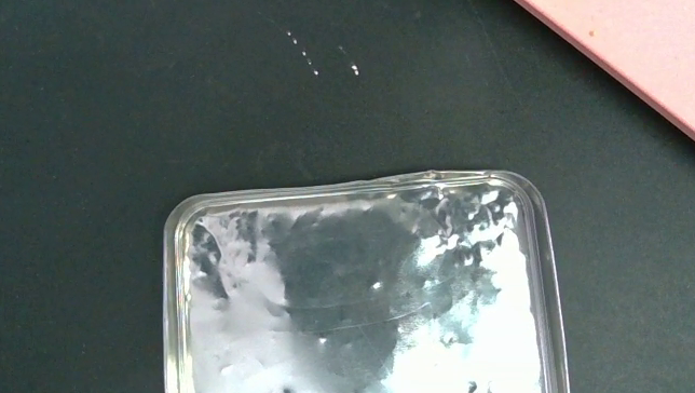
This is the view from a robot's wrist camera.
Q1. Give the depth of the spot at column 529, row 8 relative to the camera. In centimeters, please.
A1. 24.1

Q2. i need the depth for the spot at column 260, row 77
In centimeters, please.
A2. 25.0

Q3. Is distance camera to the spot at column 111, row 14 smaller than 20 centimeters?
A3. No

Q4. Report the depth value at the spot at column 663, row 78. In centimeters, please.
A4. 24.1

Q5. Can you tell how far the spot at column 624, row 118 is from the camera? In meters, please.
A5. 0.240

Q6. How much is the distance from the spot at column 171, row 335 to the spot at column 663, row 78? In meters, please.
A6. 0.274

